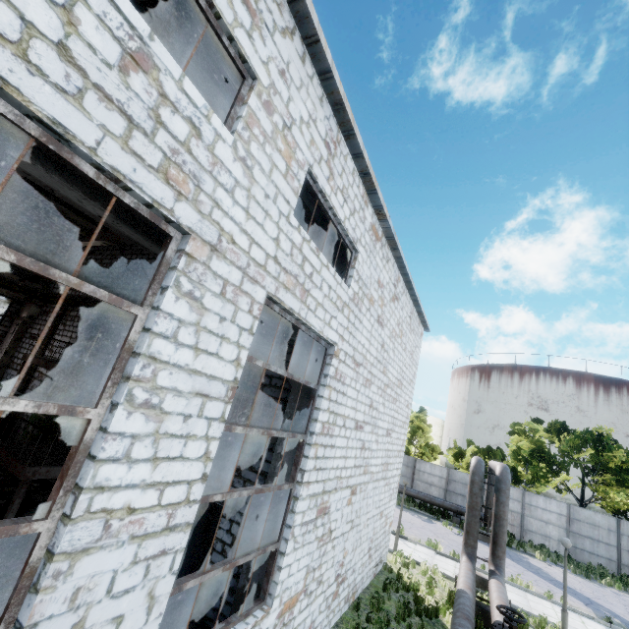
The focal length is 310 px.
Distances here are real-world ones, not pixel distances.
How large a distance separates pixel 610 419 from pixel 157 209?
100613 millimetres

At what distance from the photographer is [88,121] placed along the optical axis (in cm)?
266

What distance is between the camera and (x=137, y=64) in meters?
2.96

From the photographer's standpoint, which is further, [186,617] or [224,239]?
[186,617]

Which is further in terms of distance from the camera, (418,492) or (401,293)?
(418,492)

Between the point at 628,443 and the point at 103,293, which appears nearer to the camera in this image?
the point at 103,293

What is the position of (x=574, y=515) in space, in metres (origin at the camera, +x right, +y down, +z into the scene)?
(19.98, 15.45, 24.17)

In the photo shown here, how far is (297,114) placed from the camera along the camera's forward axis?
525cm

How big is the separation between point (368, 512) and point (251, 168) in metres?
11.3

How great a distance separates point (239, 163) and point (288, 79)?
1953mm

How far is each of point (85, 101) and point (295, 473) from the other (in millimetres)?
6596

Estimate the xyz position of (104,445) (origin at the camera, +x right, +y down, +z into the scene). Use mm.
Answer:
(-1998, 1249, 2994)

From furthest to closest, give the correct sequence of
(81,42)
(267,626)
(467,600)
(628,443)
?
(628,443)
(467,600)
(267,626)
(81,42)

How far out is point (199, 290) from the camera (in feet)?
12.5

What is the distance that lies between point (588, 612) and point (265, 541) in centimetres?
1802

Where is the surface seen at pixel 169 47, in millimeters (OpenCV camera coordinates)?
(-2803, -5160, 6082)

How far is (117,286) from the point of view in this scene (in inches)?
551

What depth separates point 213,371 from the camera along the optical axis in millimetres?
4117

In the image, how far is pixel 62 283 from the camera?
2.72m

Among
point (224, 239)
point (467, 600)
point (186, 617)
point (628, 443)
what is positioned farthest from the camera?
point (628, 443)

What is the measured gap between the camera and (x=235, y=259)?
14.1 feet

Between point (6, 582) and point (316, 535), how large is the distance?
666cm

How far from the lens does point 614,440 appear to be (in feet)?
86.0
